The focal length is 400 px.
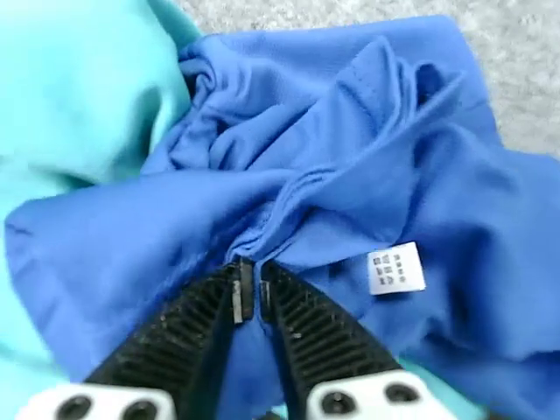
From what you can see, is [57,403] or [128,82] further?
[128,82]

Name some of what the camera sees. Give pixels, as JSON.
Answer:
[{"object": "blue shirt", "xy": [367, 148]}]

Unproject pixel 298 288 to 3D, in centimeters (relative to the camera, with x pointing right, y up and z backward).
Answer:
(0.8, -2.3, -11.2)

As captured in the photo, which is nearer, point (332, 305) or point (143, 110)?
point (332, 305)

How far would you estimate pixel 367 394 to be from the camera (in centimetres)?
7.4

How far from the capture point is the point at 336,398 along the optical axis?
7.4 centimetres

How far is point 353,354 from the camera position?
0.09 metres

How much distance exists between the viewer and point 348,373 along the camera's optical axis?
8.2 cm

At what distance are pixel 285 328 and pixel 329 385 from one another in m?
0.02

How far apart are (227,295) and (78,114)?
0.08 metres

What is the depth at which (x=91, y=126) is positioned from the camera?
0.14m

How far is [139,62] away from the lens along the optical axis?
14.1cm

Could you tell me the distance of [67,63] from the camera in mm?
140

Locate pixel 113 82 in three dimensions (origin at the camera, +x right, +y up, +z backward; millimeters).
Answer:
(-55, 43, -139)

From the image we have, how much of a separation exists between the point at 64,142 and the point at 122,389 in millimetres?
98

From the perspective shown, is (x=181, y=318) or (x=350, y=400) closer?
(x=350, y=400)

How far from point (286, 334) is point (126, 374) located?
36 mm

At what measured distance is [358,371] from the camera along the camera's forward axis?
3.25 inches
